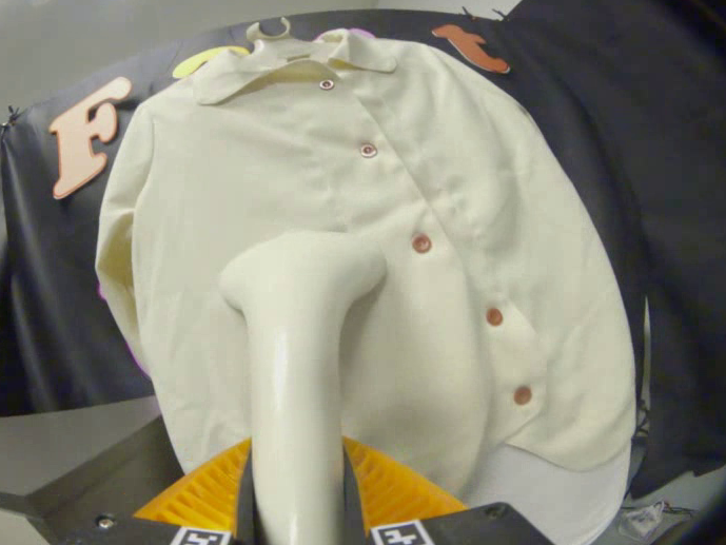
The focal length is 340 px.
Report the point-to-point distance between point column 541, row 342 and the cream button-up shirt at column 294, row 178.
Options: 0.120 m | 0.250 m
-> 0.250 m
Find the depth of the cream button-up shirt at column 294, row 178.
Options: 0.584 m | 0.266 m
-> 0.266 m
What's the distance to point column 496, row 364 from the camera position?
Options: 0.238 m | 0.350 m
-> 0.238 m
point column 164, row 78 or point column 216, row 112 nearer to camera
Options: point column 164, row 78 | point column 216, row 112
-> point column 216, row 112
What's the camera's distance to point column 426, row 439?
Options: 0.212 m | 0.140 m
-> 0.212 m
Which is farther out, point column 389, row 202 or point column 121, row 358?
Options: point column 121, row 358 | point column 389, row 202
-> point column 121, row 358
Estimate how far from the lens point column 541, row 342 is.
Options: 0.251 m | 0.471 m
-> 0.251 m
